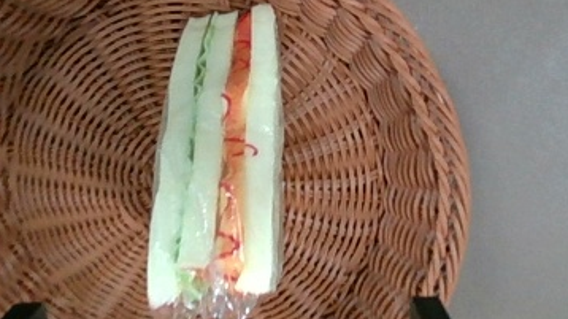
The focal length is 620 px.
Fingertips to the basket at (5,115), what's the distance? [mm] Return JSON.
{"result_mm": 248}

